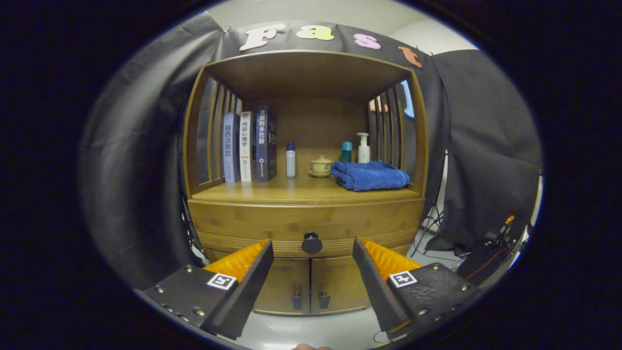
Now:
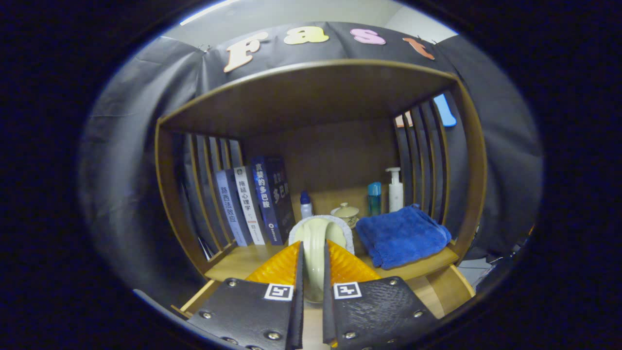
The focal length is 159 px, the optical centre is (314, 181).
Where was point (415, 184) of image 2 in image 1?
[379, 150]
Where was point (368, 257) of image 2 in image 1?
[340, 184]
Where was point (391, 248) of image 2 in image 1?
[358, 170]
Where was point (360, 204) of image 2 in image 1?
[334, 159]
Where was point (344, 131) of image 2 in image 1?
[328, 105]
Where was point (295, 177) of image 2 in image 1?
[283, 133]
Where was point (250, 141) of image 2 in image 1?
[249, 103]
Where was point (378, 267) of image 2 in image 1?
[350, 189]
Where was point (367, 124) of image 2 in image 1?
[346, 103]
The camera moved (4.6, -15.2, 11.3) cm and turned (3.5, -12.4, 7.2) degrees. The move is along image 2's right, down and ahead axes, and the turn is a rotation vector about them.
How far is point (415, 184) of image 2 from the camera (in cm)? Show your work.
Same point in image 1: (379, 150)
Lens distortion: too large to triangulate
Depth by eye: about 37.6 cm
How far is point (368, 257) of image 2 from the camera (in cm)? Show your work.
Same point in image 1: (340, 184)
Lens distortion: too large to triangulate
Depth by eye: about 26.8 cm
